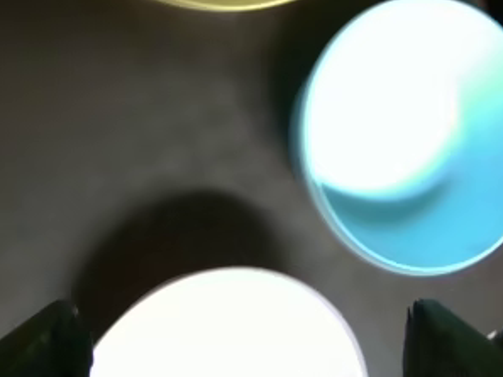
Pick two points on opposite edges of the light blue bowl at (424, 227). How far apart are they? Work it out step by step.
Physical span ≈ 12.1 cm
Edge pixels: (349, 24), (497, 246)
Span in the image = √((497 - 349)² + (246 - 24)²) = 267 px
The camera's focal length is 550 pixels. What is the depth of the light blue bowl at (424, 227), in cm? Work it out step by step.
Depth = focal length × physical span / span in the image = 550 × 12.1 / 267 = 24.9 cm
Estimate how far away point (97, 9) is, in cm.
24.5
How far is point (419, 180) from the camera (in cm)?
28.1
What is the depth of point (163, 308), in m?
0.220
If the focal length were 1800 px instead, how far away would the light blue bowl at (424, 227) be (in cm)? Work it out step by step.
Depth = focal length × physical span / span in the image = 1800 × 12.1 / 267 = 81.6 cm
